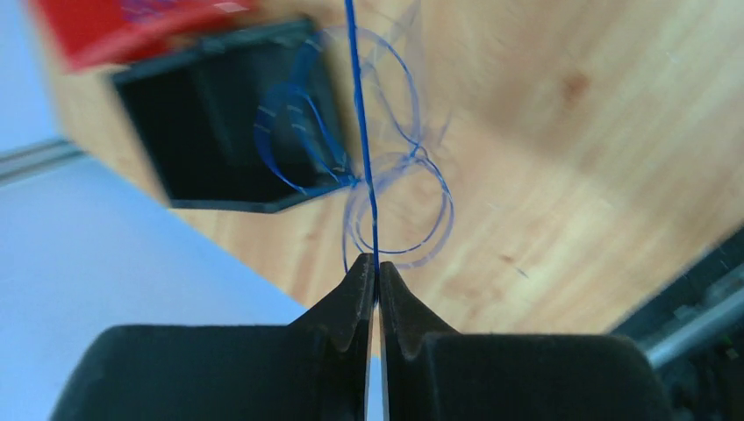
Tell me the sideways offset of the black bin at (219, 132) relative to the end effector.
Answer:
Something like 161 mm to the left.
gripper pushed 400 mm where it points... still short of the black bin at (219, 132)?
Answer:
No.
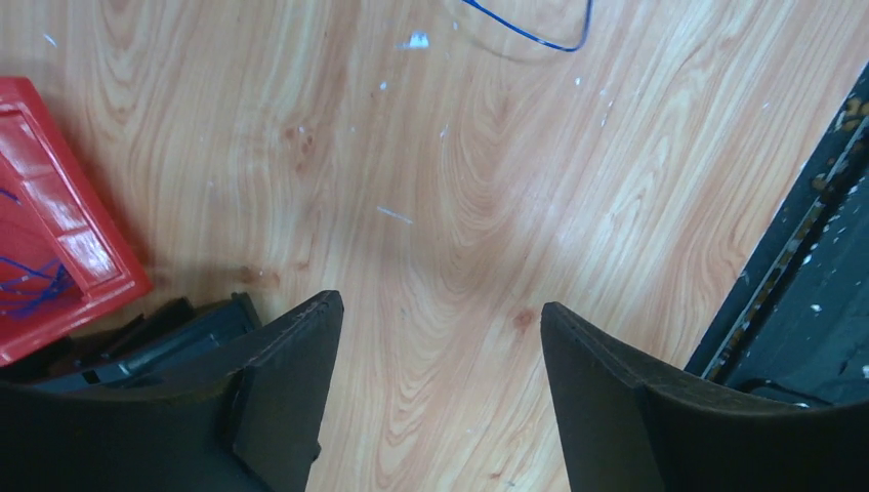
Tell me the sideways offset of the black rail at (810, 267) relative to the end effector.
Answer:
Something like 224 mm to the right.
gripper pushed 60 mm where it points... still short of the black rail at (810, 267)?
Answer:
Yes.
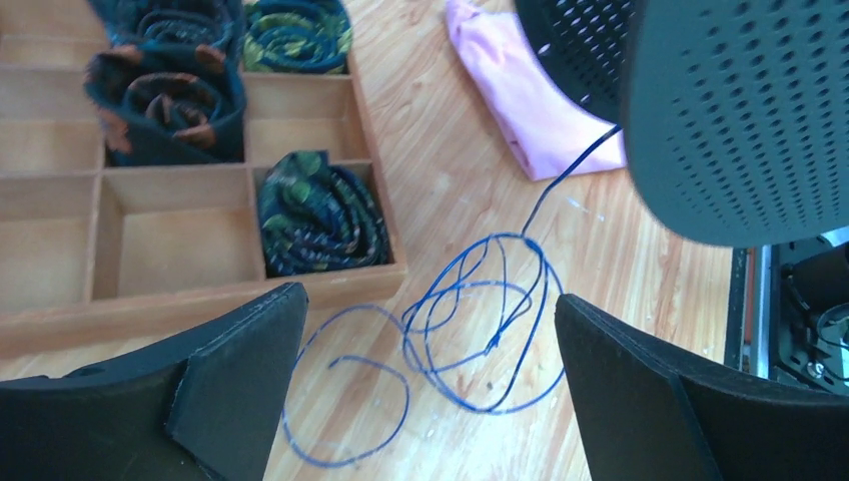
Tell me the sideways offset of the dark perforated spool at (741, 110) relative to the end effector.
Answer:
Something like 64 mm to the right.
